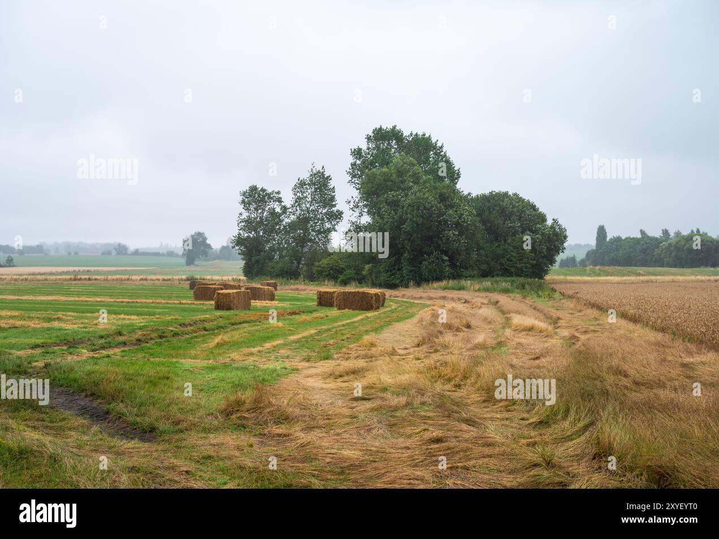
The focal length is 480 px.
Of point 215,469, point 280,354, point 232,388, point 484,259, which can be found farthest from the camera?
point 484,259

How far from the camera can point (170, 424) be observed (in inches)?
299

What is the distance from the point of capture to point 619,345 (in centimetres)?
1242

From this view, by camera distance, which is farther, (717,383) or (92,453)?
(717,383)

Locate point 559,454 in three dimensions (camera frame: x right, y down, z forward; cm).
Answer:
(262, 242, 632)

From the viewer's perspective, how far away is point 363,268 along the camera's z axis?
201 feet

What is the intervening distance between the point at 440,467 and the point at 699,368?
7930 mm

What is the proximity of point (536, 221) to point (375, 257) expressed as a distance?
2499cm

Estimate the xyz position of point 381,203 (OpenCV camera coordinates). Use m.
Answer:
(2.79, -8.29, 60.16)

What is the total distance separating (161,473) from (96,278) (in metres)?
71.6

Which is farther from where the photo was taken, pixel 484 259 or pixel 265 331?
pixel 484 259

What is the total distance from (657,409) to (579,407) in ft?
3.68

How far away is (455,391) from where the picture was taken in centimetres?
1001

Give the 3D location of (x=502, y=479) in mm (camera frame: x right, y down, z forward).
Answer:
(1693, 2480, 5703)

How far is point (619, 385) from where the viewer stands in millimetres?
9066

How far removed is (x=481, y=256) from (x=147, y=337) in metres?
53.4

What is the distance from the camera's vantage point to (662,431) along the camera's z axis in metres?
6.43

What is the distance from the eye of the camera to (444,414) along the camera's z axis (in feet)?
26.9

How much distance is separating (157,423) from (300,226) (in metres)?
71.7

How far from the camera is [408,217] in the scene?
5429cm

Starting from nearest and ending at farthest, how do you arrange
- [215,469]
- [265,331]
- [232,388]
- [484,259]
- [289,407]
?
[215,469], [289,407], [232,388], [265,331], [484,259]

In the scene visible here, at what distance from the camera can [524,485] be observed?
553 cm
